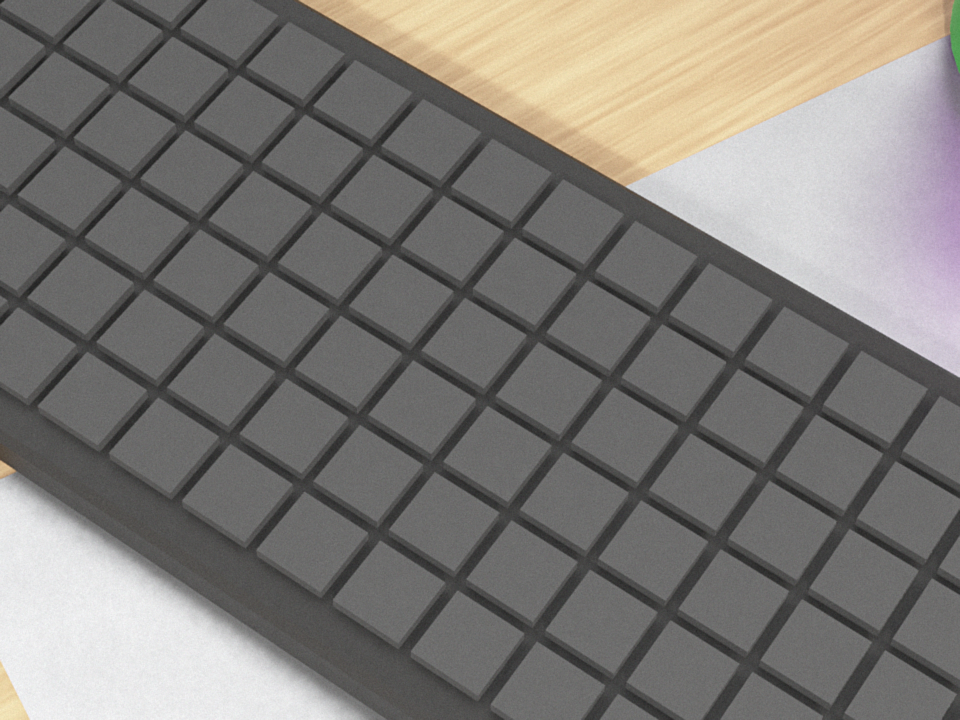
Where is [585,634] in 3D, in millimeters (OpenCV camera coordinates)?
(21, 54, 443)

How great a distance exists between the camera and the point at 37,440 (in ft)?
1.53

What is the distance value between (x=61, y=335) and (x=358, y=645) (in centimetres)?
9.4

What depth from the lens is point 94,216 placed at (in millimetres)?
493

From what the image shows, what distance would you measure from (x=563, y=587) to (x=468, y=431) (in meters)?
0.04

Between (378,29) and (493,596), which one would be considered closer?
(493,596)

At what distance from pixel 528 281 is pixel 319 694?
0.10 metres

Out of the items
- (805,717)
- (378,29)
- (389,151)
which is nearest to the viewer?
(805,717)

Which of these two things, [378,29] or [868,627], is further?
[378,29]

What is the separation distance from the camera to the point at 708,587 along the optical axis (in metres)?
0.45

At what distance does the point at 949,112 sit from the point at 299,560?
0.20 meters

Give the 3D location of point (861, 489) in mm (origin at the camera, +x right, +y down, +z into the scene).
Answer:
(79, 27, 464)

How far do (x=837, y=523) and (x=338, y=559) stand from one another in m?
0.10

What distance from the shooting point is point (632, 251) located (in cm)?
48.9

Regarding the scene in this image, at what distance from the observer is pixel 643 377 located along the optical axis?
47.3 centimetres

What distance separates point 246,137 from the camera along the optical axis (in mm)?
502

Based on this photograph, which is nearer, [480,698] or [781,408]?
[480,698]

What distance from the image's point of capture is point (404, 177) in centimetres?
49.7

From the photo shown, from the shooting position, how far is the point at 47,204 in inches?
19.35

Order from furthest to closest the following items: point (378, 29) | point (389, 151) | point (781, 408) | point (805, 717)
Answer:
1. point (378, 29)
2. point (389, 151)
3. point (781, 408)
4. point (805, 717)

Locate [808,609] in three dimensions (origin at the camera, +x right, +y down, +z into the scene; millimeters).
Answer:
(65, 49, 447)

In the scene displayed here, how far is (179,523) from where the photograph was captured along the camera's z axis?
0.46m

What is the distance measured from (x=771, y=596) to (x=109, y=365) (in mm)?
146
